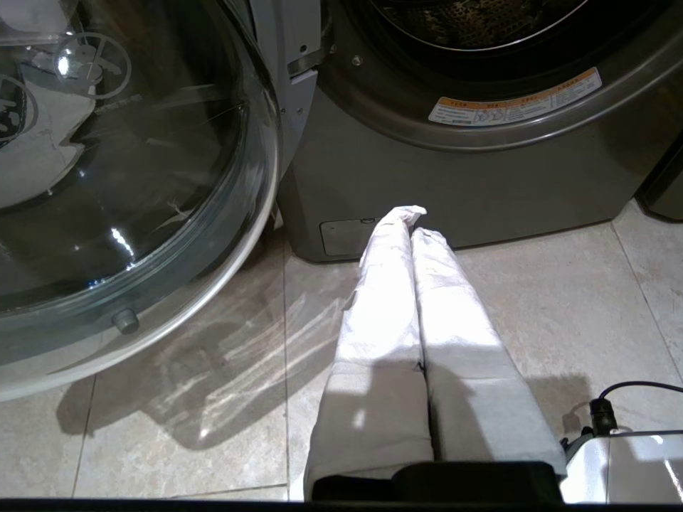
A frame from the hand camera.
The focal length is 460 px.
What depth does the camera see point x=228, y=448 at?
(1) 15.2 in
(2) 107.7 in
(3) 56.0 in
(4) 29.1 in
(4)
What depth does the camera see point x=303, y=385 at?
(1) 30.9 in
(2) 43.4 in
(1)
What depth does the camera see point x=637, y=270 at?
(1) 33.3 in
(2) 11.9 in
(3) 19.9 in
(1)
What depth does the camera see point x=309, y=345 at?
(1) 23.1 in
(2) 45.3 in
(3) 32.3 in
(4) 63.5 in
(3)
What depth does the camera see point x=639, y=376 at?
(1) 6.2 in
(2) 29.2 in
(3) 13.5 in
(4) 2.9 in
(2)
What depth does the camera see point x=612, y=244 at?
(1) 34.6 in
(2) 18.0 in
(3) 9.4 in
(1)
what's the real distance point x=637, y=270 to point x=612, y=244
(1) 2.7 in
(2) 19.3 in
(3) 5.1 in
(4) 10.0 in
(1)
